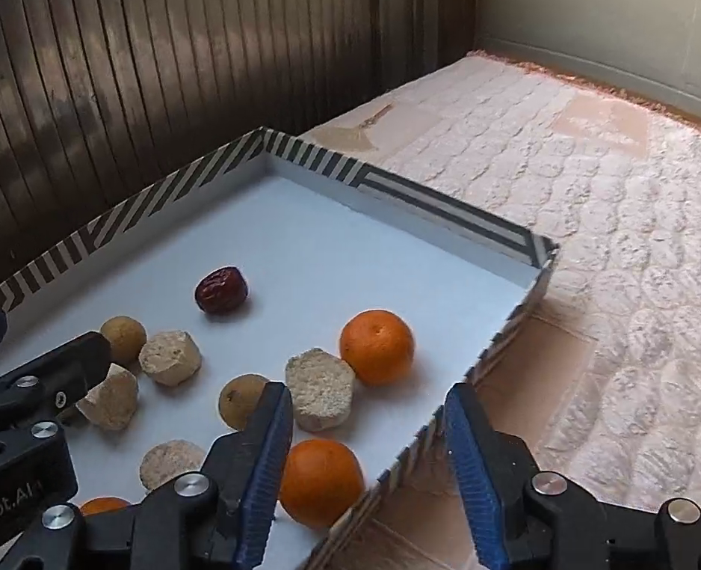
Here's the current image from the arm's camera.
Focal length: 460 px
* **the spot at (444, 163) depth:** 34.0 cm
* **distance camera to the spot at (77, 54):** 29.3 cm
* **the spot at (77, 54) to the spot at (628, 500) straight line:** 45.8 cm
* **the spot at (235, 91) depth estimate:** 45.2 cm
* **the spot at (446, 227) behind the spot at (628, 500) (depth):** 10.2 cm
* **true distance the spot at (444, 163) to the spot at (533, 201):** 7.7 cm
